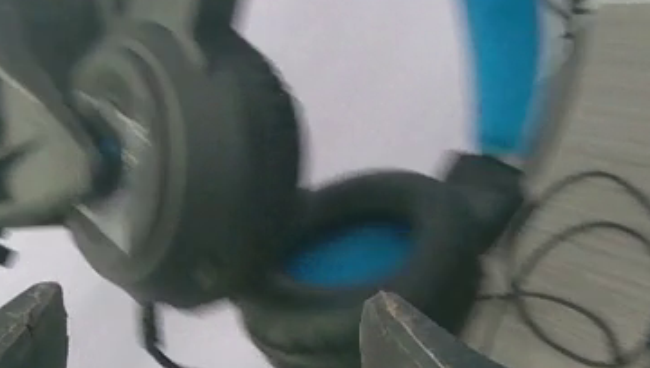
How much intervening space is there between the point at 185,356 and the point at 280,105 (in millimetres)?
607

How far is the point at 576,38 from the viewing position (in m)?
0.83

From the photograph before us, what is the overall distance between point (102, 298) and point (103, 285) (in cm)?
1.3

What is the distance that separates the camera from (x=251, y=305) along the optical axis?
273 millimetres

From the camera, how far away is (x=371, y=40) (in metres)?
0.82

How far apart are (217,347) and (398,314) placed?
2.355 ft

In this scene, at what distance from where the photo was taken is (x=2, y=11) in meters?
0.29

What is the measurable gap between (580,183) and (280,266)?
1.580ft

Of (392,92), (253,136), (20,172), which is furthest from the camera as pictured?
(392,92)

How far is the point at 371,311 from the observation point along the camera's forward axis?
0.14 m

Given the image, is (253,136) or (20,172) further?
(20,172)

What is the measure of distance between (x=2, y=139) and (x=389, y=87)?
60.1 cm

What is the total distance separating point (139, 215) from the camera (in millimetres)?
235

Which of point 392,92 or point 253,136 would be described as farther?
point 392,92

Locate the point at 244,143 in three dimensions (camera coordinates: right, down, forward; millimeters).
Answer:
(-25, -12, 234)

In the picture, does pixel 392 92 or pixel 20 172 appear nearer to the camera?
pixel 20 172

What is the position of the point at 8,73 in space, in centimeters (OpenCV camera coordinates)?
(-11.2, -3.9, 26.7)

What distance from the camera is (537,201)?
0.72 meters

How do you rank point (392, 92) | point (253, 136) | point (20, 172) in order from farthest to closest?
1. point (392, 92)
2. point (20, 172)
3. point (253, 136)

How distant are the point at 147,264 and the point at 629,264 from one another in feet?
1.53

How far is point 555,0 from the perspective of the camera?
910mm

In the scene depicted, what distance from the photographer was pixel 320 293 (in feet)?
0.88

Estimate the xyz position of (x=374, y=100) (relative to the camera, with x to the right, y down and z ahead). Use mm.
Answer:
(49, -87, 838)
